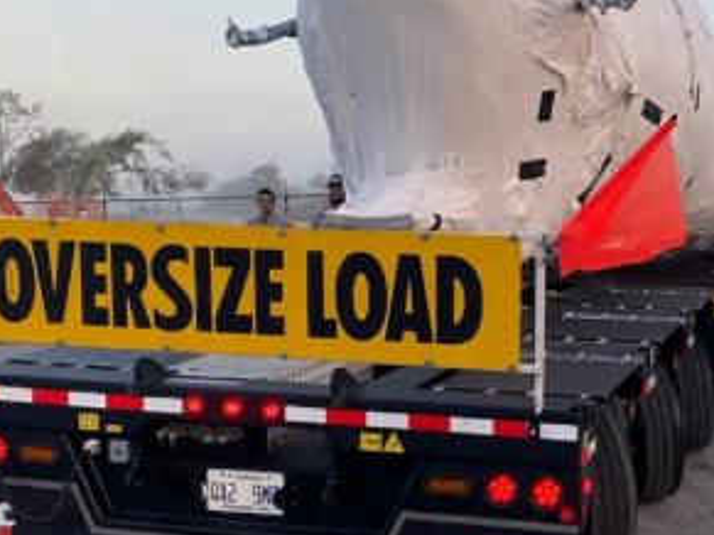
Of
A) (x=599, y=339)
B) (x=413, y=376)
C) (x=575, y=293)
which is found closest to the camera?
(x=413, y=376)

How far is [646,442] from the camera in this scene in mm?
6104

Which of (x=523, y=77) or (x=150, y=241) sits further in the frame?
(x=523, y=77)

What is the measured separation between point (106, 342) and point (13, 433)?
0.72 meters

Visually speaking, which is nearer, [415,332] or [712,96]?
[415,332]

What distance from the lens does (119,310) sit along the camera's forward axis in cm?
453

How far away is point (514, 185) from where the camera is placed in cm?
550

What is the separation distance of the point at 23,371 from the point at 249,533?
119cm

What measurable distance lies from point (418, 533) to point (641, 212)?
153 centimetres

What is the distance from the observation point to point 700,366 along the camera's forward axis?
24.7ft

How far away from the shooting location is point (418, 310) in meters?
4.11

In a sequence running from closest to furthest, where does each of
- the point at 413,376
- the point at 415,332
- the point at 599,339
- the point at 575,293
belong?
the point at 415,332
the point at 413,376
the point at 599,339
the point at 575,293

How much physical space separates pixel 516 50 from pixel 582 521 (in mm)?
2241

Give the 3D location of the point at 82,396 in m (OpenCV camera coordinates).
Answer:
(-1.06, 0.51, 4.83)

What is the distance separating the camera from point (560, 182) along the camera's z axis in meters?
5.74

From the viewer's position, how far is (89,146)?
4514 centimetres

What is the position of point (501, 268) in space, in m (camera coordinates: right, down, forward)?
(0.50, 0.00, 3.98)

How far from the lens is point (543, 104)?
556 cm

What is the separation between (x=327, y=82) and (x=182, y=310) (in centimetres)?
186

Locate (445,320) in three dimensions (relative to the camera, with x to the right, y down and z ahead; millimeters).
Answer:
(310, 184, 4073)

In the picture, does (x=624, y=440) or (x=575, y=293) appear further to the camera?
(x=575, y=293)

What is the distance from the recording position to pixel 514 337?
3.96 m

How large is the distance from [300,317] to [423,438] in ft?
2.07
